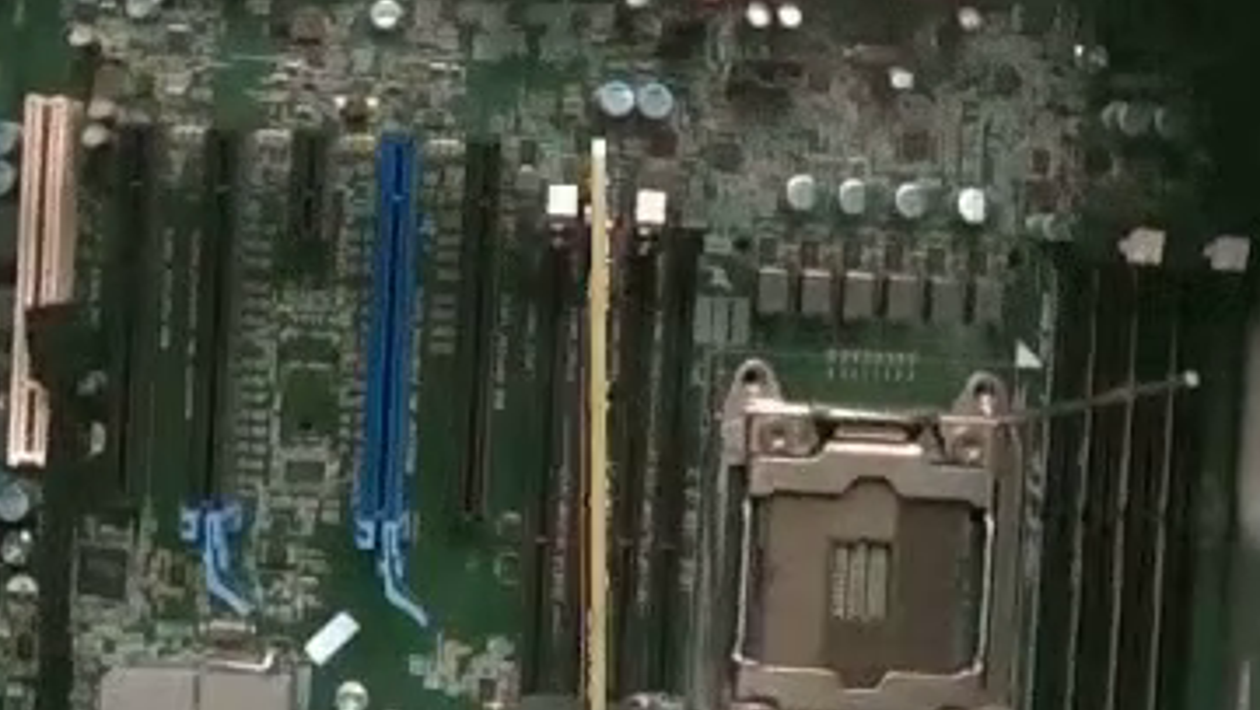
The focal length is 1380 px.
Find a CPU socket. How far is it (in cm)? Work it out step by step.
Location: (859, 592)
Endpoints: (705, 568), (1016, 582)
Size in the image = sqrt((1016 - 705)^2 + (582 - 568)^2) = 311 px
True size ≈ 7.6 cm
Depth = focal length * true size / size in the image = 1380 * 7.6 / 311 = 33.7 cm
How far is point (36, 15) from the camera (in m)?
0.331
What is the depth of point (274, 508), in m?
0.333
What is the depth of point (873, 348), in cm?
33.4
